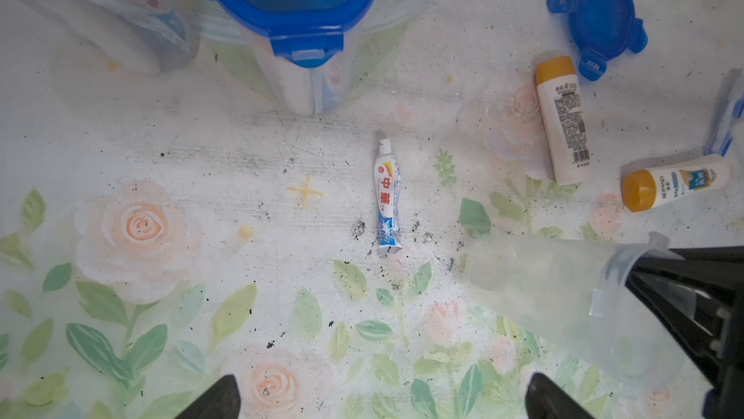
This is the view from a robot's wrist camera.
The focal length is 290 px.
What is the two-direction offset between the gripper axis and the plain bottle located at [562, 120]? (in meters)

right by 0.178 m, up by 0.046 m

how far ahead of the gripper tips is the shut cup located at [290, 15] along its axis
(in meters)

around 0.091 m

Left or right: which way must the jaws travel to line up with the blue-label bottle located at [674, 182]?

right

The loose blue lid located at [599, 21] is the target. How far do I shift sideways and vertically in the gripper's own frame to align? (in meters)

right by 0.232 m, up by 0.132 m

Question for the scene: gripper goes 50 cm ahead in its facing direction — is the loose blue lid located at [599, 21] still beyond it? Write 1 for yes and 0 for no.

0

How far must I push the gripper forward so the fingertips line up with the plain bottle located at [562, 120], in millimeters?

around 246 mm

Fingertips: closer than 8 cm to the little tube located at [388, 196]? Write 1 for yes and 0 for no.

0

